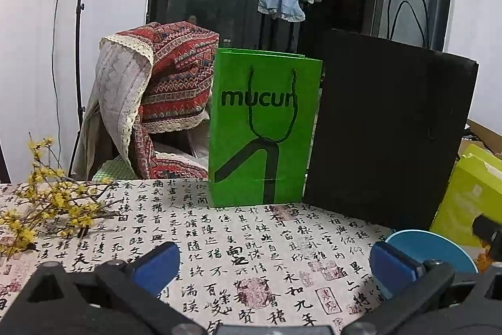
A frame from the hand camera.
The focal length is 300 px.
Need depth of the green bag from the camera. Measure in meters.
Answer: Somewhere near 0.485 m.
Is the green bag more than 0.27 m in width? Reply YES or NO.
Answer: NO
